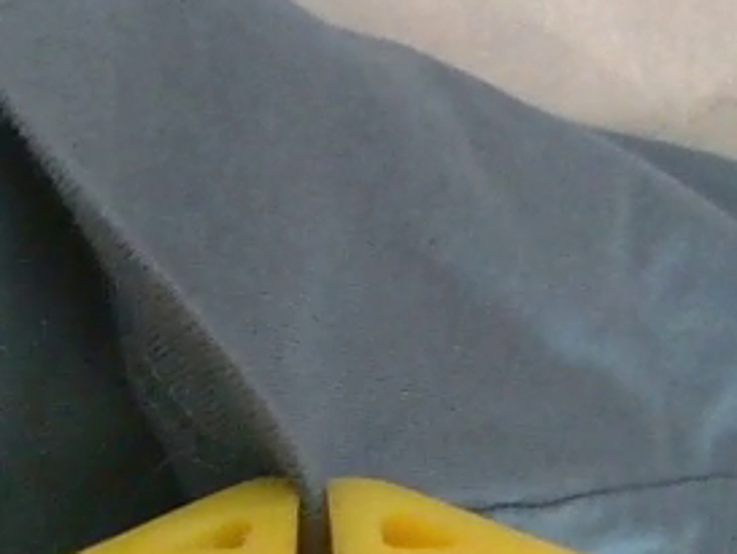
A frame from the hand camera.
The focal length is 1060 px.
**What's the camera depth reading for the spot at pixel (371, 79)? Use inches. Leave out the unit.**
7.4

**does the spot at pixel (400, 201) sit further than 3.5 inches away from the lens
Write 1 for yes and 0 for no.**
1

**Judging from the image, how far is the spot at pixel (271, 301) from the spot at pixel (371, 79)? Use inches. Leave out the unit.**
1.9

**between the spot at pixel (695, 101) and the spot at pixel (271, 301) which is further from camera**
spot at pixel (695, 101)

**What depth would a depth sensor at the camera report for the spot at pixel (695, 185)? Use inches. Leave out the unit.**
10.2

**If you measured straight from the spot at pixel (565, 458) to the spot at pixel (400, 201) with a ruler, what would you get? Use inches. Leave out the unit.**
2.8

